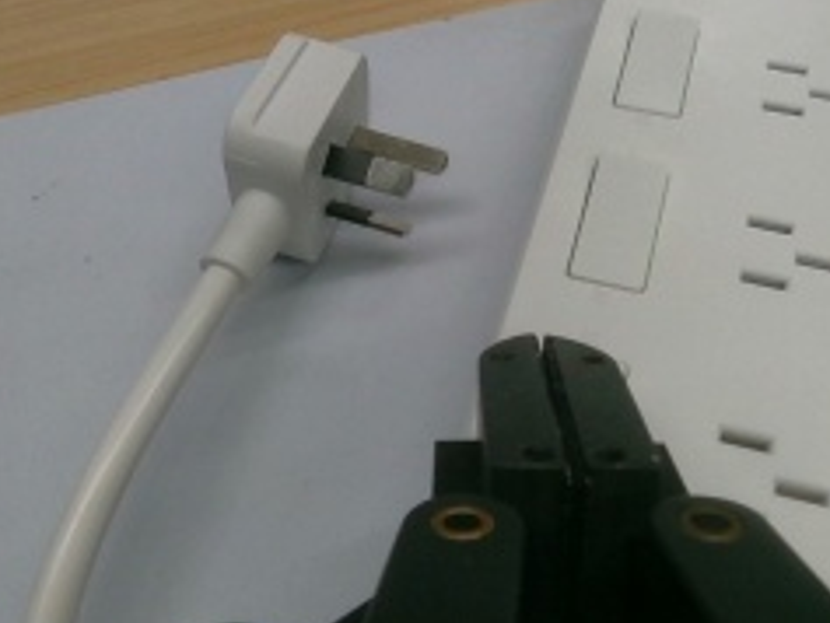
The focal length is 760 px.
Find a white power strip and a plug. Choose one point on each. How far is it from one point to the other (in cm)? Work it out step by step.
White power strip: pixel (768, 250), depth ≈ 13.6 cm
Plug: pixel (306, 152), depth ≈ 13.9 cm
Offset in the image plane ≈ 8.5 cm
Depth offset = 13.9 − 13.6 = 0.3 cm
Straight-line distance = √(offset in the image plane² + depth offset²) = √(8.5² + 0.3²) = 8.5 cm
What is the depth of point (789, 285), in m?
0.132
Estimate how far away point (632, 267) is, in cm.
13.4
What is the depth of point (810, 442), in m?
0.118
